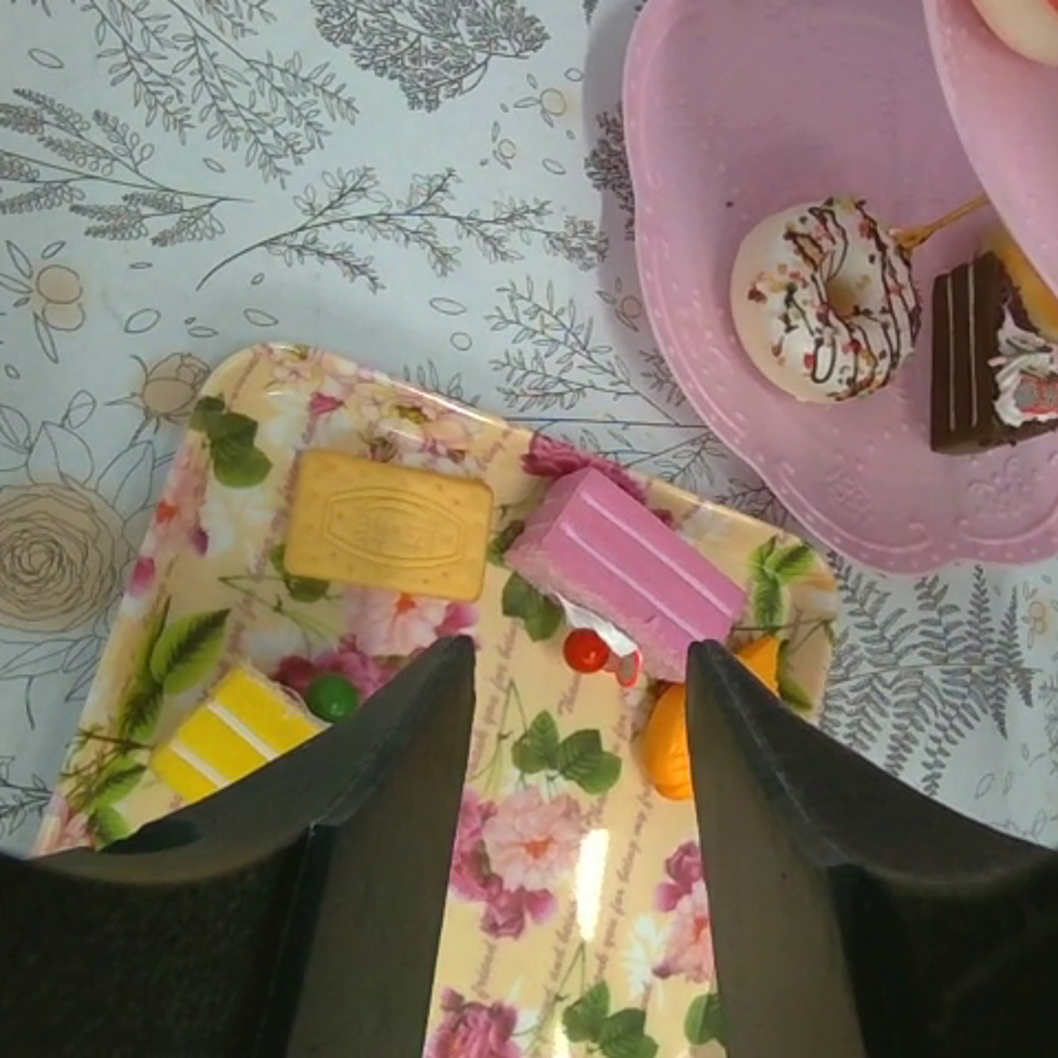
> Which way, left or right, should the floral tray @ (574, 964) be dragged across the image to reach the yellow biscuit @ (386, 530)?
left
> For grasp planning: is the width of the yellow biscuit less than 0.9 inches?
no
> Can you tell me if the yellow biscuit is right or left of the donut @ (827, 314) in this shot?
left
> with the donut as reference, is the yellow biscuit up or down in the image
down
> Picture-wise, does getting the floral tray @ (574, 964) to the donut require moving it down or up?
up
